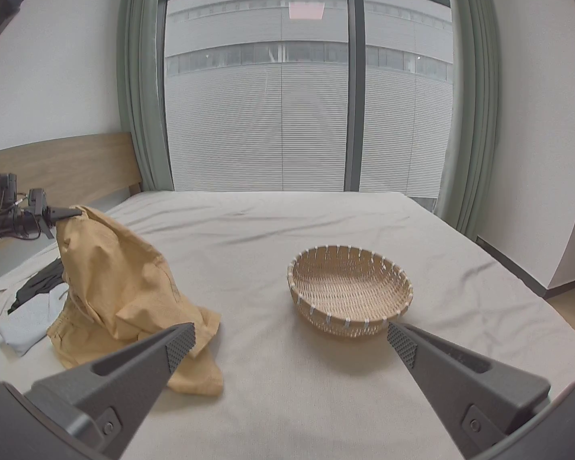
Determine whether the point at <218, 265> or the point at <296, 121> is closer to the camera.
point at <218, 265>
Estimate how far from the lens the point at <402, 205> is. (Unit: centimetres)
112.8
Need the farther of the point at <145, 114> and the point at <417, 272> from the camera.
point at <145, 114>
